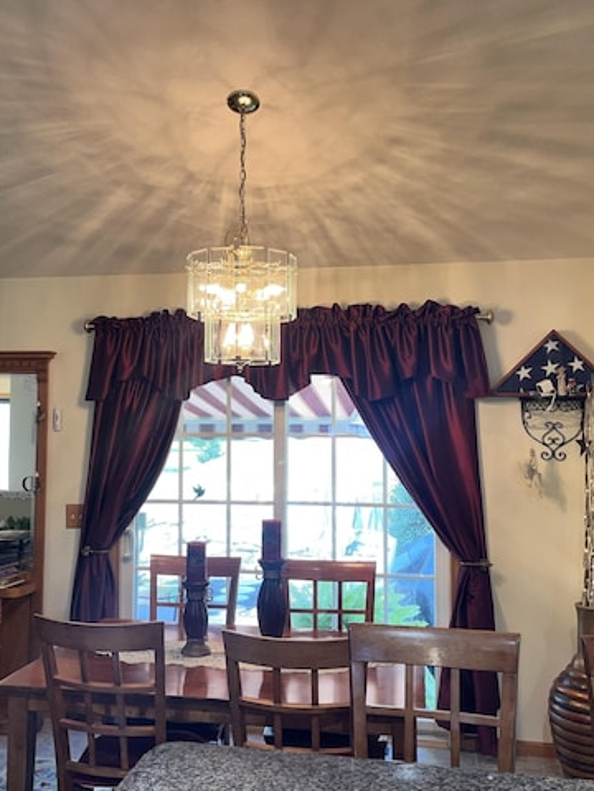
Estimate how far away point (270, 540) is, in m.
2.641
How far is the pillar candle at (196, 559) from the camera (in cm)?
267.8
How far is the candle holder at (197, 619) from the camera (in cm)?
268.4
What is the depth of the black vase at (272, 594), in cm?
262.7
